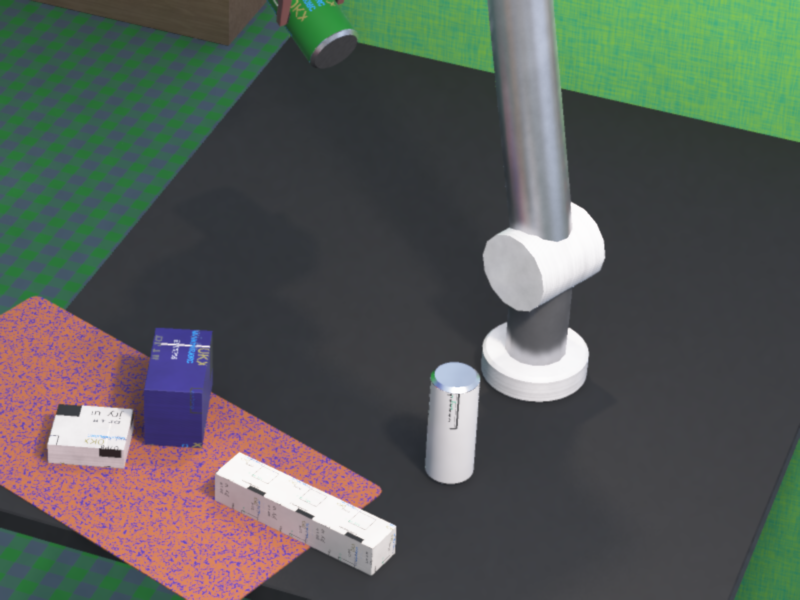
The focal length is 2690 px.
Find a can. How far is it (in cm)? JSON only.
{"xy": [452, 423], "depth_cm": 289.1}
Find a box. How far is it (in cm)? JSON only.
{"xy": [305, 513], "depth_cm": 283.4}
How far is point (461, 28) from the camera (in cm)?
364.0
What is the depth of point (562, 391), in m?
3.069
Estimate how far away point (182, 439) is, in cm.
296.9
